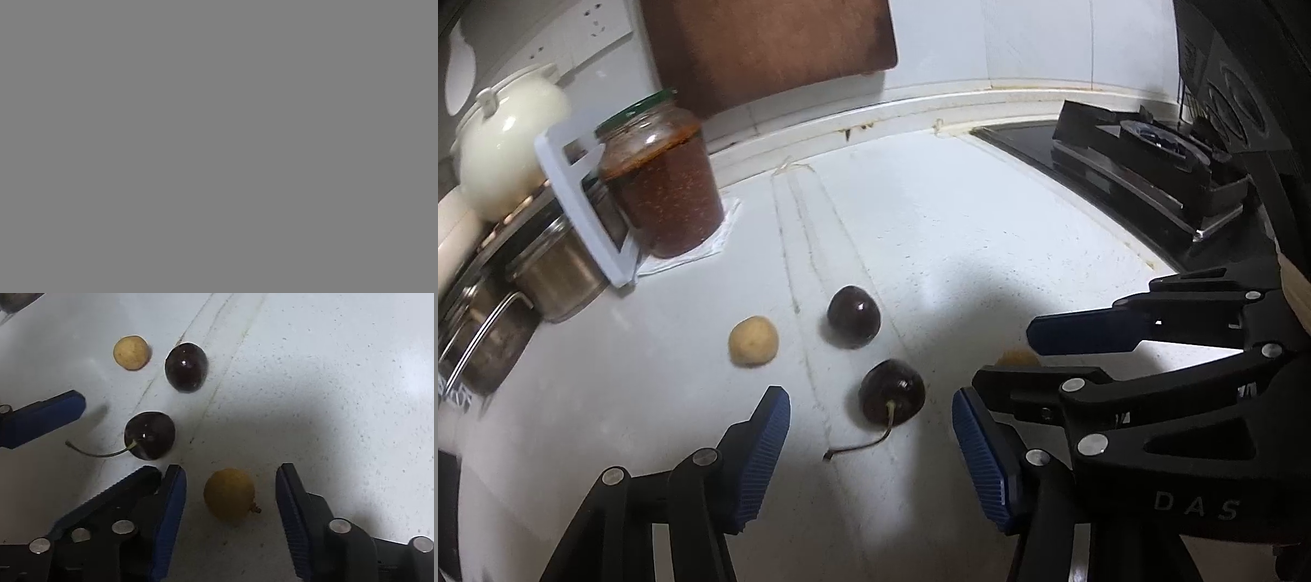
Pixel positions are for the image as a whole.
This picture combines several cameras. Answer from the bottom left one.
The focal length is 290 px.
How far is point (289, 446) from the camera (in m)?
0.143
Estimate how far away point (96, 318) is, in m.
0.281
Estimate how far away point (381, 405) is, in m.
0.143
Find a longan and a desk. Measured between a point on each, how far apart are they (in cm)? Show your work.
Longan: at (229, 494), depth ≈ 11.5 cm
Desk: at (366, 364), depth ≈ 16.1 cm
Offset in the image plane ≈ 10.2 cm
Depth offset = 16.1 - 11.5 = 4.6 cm
Total distance = √(offset in the image plane² + depth offset²) = √(10.2² + 4.6²) = 11.2 cm
